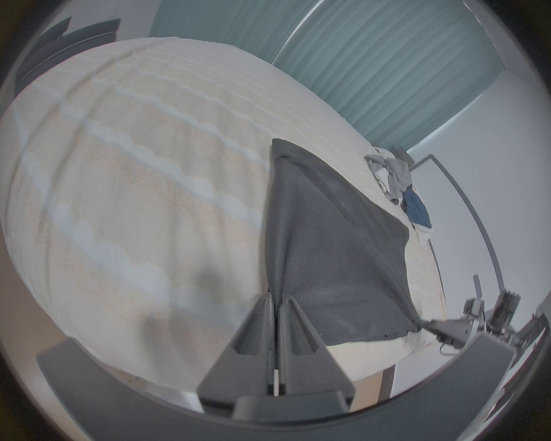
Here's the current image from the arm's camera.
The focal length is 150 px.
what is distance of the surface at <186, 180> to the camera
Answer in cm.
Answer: 10.3 cm from the camera.
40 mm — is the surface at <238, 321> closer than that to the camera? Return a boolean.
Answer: false
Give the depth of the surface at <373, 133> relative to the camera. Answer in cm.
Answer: 127.0 cm from the camera.
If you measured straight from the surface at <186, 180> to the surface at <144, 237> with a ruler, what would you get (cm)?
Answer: Looks like 5.2 cm.
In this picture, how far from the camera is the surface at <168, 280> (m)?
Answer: 0.070 m from the camera.
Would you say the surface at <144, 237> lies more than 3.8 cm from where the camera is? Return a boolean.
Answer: true
